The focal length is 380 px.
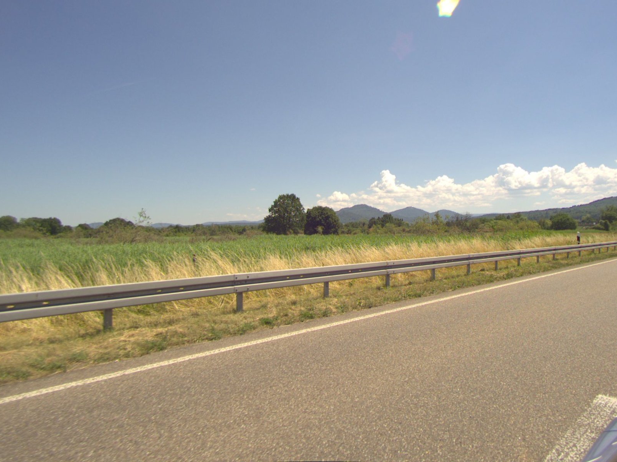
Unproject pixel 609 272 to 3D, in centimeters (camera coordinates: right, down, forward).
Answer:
(1011, 133, 1252)

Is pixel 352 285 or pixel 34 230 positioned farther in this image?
pixel 34 230

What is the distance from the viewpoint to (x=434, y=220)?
232 ft

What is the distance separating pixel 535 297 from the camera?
8041 mm

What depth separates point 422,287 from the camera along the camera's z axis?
908 centimetres

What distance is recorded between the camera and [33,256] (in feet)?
76.7

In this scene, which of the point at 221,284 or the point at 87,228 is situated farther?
the point at 87,228

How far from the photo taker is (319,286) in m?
9.93

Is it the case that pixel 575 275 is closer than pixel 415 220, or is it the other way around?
pixel 575 275

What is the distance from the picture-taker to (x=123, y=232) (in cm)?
3621

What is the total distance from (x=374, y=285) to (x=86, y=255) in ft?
59.1

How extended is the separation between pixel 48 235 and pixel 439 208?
59.2 metres

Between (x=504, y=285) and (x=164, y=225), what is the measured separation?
61473 mm

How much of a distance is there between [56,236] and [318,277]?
140 feet

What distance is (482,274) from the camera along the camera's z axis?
1134cm

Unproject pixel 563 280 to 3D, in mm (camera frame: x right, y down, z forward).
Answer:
(7242, 1356, 10654)

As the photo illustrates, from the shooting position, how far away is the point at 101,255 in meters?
22.0

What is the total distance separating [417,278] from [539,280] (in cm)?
374

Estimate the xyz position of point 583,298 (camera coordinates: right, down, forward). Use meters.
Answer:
(5.84, 1.37, 7.94)

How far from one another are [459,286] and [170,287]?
699 centimetres

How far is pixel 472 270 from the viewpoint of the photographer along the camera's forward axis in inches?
463

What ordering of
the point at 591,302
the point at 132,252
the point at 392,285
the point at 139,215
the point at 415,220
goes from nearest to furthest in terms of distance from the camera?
the point at 591,302
the point at 392,285
the point at 132,252
the point at 139,215
the point at 415,220

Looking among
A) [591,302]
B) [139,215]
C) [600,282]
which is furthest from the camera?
[139,215]
